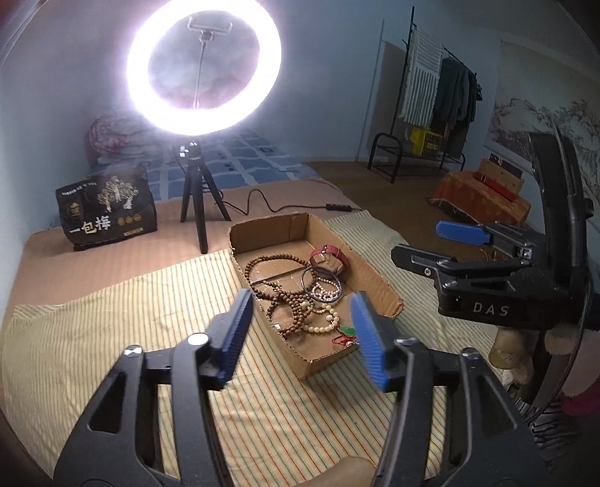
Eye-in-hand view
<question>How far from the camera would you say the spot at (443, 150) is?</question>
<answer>The spot at (443, 150) sits about 200.2 centimetres away.</answer>
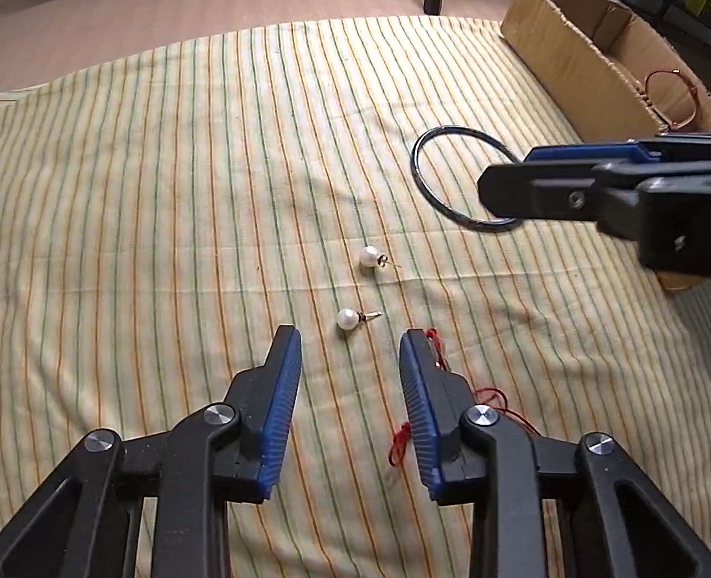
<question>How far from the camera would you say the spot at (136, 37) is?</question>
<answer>The spot at (136, 37) sits about 21.2 centimetres away.</answer>
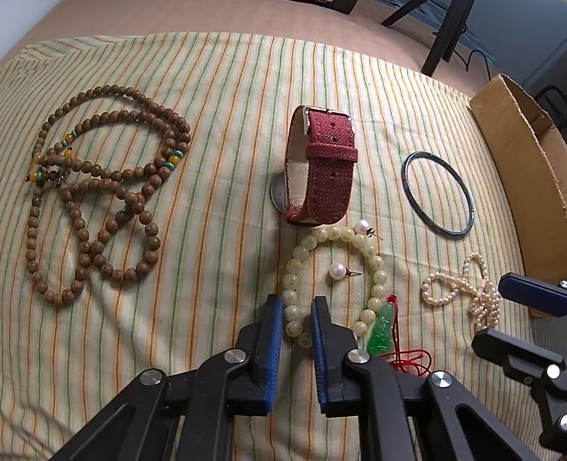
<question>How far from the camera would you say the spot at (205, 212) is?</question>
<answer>The spot at (205, 212) sits about 13.0 centimetres away.</answer>
